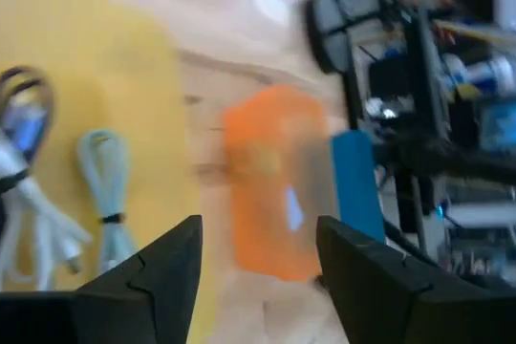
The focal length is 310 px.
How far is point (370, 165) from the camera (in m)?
0.449
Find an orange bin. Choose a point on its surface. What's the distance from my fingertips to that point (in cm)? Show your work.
Where the fingertips would meet: pixel (261, 229), depth ~ 11.0 cm
Orange bin: pixel (275, 133), depth ~ 28.3 cm
Forward = object depth - fingertip depth = 28.3 - 11.0 = 17.3 cm
Right of the fingertips ~ 2.9 cm
Down from the fingertips ~ -5.7 cm
Straight-line distance = sqrt(forward**2 + right**2 + down**2) = sqrt(17.3**2 + 2.9**2 + (-5.7)**2) = 18.4 cm
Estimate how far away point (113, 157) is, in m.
0.206
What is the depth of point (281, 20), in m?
0.486
